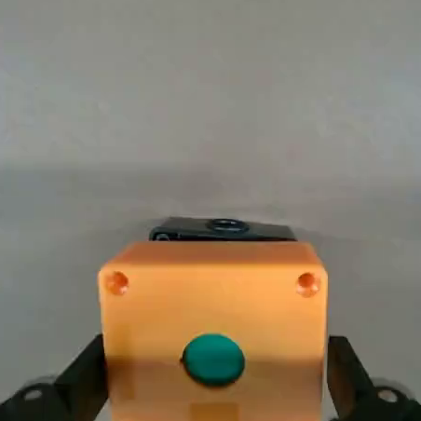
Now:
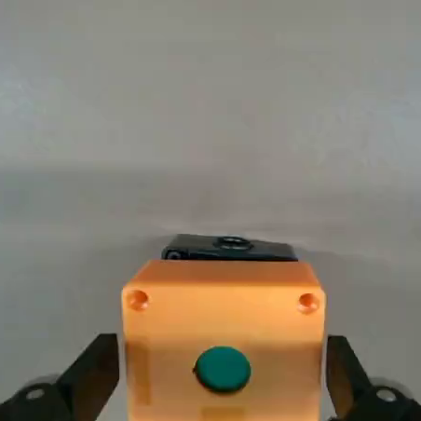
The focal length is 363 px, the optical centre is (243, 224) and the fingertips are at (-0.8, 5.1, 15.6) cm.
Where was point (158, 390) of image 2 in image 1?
[142, 383]
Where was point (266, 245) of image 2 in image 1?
[263, 227]
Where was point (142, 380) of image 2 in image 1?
[124, 372]
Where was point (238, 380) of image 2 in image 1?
[231, 372]
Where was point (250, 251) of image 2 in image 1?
[245, 233]
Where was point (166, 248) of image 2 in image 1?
[154, 229]
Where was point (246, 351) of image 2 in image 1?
[239, 339]
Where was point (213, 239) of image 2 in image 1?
[207, 222]
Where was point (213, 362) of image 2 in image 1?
[202, 351]
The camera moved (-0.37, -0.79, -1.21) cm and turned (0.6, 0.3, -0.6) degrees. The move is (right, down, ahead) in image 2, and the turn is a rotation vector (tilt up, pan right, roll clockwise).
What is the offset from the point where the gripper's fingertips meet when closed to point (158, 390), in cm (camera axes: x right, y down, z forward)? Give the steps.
Same point in image 1: (142, 383)
Lens distortion: small
With the camera's turn undone = (142, 383) rotated by (-0.6, -0.3, 0.6) degrees = (138, 387)
Disparity in x = 138 − 158 = -20 px
Pixels from centre = 138 − 243 = -105 px
Depth = (focal length × move right − pixels from centre × move ahead) / disparity = (363 × (-0.37) − (-105) × (-1.21)) / (-20) = (-134.31 − 127.05) / (-20) = -261.36 / (-20) = 13.1 cm
Right of the camera = (x − centre x) × depth / focal length = (158 − 243) × 13.1 / 363 = -3.1 cm
Down from the camera = (y − centre y) × depth / focal length = (390 − 224) × 13.1 / 363 = 6.0 cm
Offset = (right, down, depth) − fingertips = (-3.1, 6.0, 13.1) − (-0.8, 5.1, 15.6) = (-2.3, 0.9, -2.5) cm
Is that point where the fingertips would close? maybe
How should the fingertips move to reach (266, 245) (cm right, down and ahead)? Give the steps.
Same point in image 1: (263, 227)
Lens distortion: small
With the camera's turn undone = (263, 227) rotated by (-0.6, -0.3, 0.6) degrees = (261, 231)
Disparity in y = 231 − 245 = -14 px
Pixels from centre = 231 − 224 = 7 px
Depth = (focal length × move down − pixels from centre × move ahead) / disparity = (363 × (-0.79) − 7 × (-1.21)) / (-14) = (-286.77 − (-8.47)) / (-14) = -278.3 / (-14) = 19.9 cm
Right of the camera = (x − centre x) × depth / focal length = (266 − 243) × 19.9 / 363 = 1.3 cm
Down from the camera = (y − centre y) × depth / focal length = (245 − 224) × 19.9 / 363 = 1.2 cm
Offset = (right, down, depth) − fingertips = (1.3, 1.2, 19.9) − (-0.8, 5.1, 15.6) = (2.1, -3.9, 4.3) cm
Is that point where the fingertips would close? no
